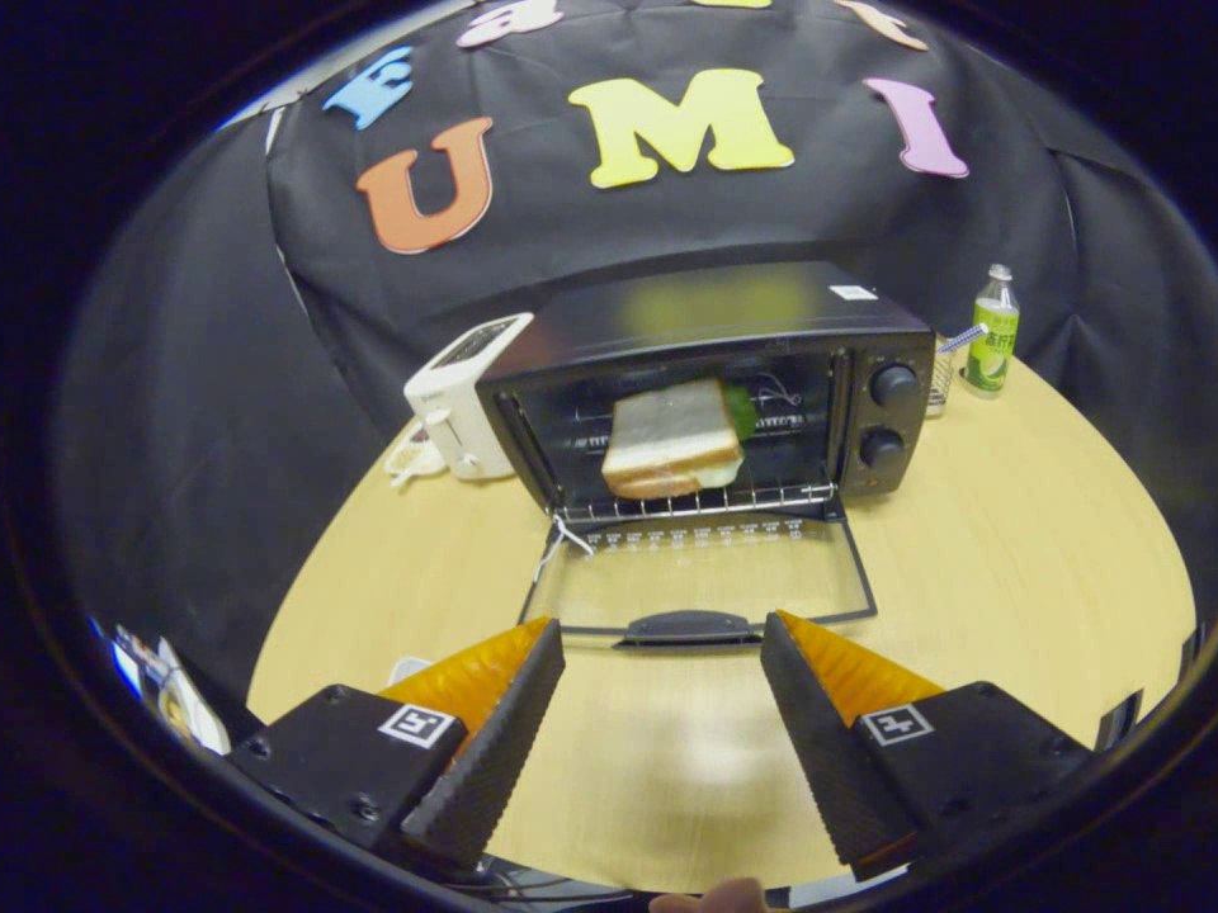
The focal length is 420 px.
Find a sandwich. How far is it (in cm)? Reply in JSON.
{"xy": [670, 440], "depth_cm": 29.2}
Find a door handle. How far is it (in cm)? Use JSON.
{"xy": [688, 625], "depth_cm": 27.4}
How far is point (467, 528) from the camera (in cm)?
40.9
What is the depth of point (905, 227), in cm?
51.3
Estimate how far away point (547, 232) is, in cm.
55.2
